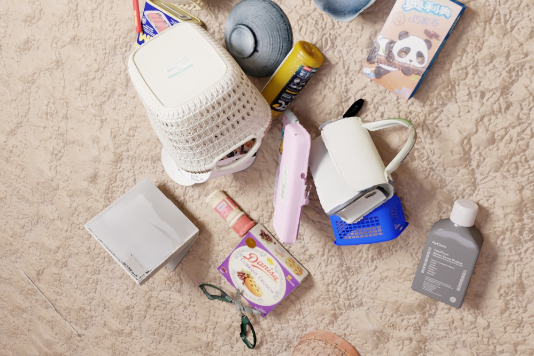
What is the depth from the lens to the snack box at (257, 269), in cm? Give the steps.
Opposite edges: (236, 245), (286, 297)
True span across the line of sight ≈ 14.7 cm
Apparent span = √((286 − 236)² + (297 − 245)²) = 72 px
Focal length ≈ 490 px
Depth = focal length × true span / apparent span = 490 × 14.7 / 72 = 100.0 cm
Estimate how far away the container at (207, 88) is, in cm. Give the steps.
Opposite edges: (158, 35), (250, 157)
True span across the line of sight ≈ 25.0 cm
Apparent span = √((250 − 158)² + (157 − 35)²) = 153 px
Depth = focal length × true span / apparent span = 490 × 25.0 / 153 = 80.1 cm
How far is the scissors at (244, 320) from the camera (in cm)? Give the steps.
Opposite edges: (201, 284), (254, 348)
True span across the line of sight ≈ 18.2 cm
Apparent span = √((254 − 201)² + (348 − 284)²) = 83 px
Depth = focal length × true span / apparent span = 490 × 18.2 / 83 = 107.4 cm
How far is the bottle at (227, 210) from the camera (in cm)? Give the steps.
Opposite edges: (211, 192), (248, 231)
True span across the line of sight ≈ 10.7 cm
Apparent span = √((248 − 211)² + (231 − 192)²) = 54 px
Depth = focal length × true span / apparent span = 490 × 10.7 / 54 = 97.1 cm
